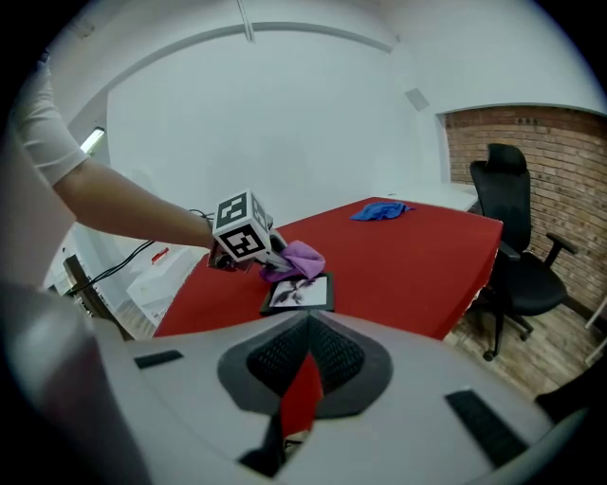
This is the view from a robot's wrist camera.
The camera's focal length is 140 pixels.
For this image, determine the depth of the spot at pixel (413, 326). Use cm.
17.5 cm
Compute the depth of the spot at pixel (194, 236) in camera coordinates. Use cm.
21.1 cm
Give me the range from the camera to the spot at pixel (389, 181). Use cm.
101.0 cm
Is the distance from the camera to the spot at pixel (208, 193) greater than the distance to the spot at pixel (341, 146)? Reply YES or NO.
NO
is the spot at pixel (333, 167) further away than 63 cm from cam
Reply YES or NO.
YES
Estimate the distance from the camera to the spot at pixel (383, 309). Use cm.
22.2 cm
What's the spatial distance between the spot at pixel (208, 193) and the spot at pixel (341, 146) in cm?
86.5 cm
